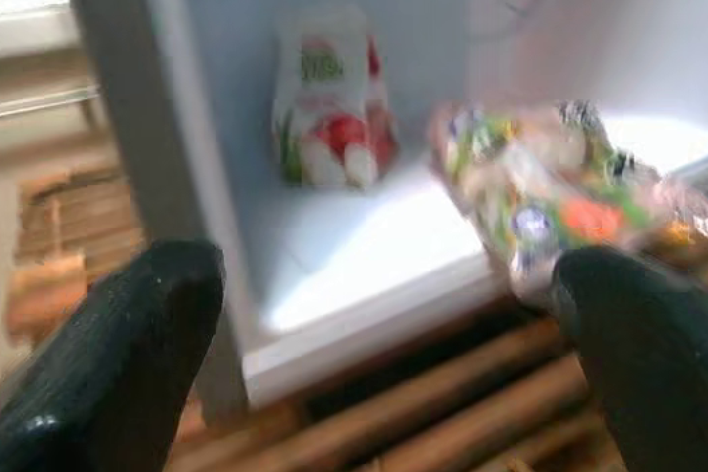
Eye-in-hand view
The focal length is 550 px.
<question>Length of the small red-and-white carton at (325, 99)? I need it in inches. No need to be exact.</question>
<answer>5in</answer>
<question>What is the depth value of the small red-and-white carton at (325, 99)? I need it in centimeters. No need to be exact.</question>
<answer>36cm</answer>
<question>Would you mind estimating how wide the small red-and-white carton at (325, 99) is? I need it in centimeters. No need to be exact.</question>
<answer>8cm</answer>
